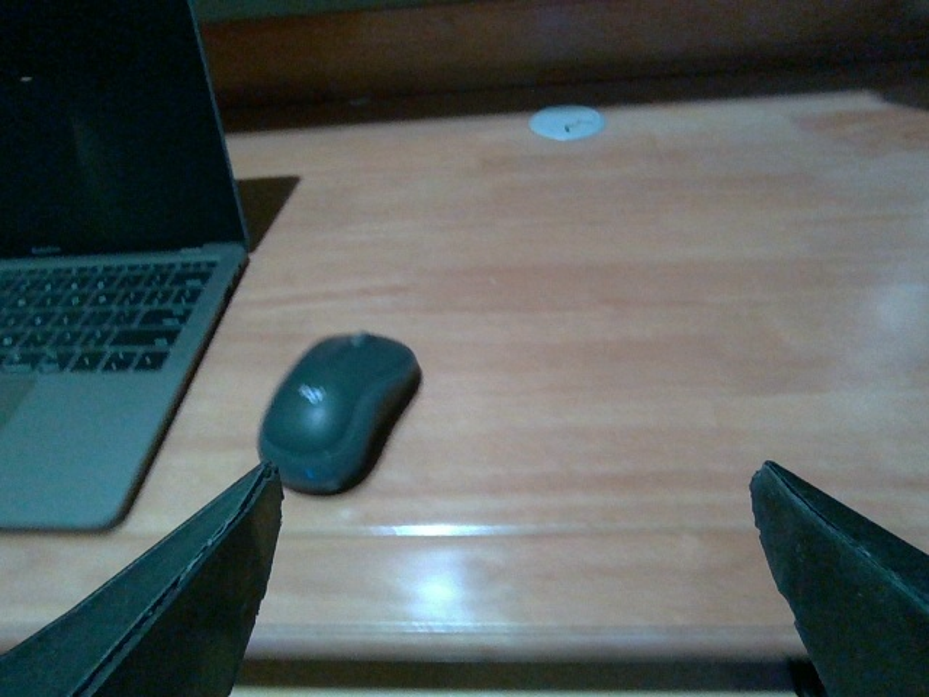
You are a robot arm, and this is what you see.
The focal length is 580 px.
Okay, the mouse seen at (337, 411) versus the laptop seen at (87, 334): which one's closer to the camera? the mouse
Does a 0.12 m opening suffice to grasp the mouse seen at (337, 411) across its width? yes
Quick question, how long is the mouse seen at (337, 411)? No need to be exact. 0.09 m
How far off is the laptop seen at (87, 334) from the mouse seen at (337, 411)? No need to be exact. 0.19 m
